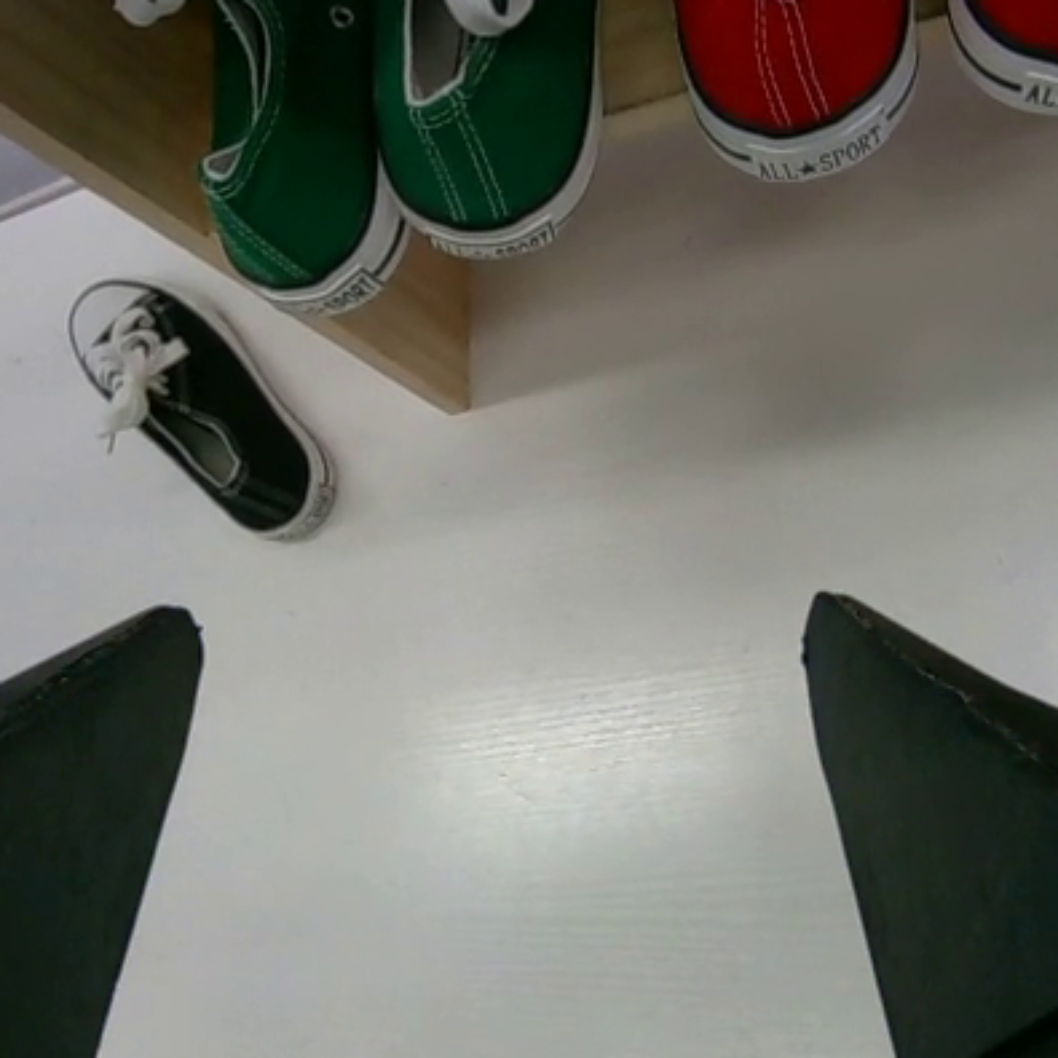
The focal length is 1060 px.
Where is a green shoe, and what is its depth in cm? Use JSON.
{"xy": [486, 28], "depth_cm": 27.7}
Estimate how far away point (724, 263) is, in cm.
54.9
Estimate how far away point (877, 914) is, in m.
0.120
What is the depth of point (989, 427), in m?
0.470
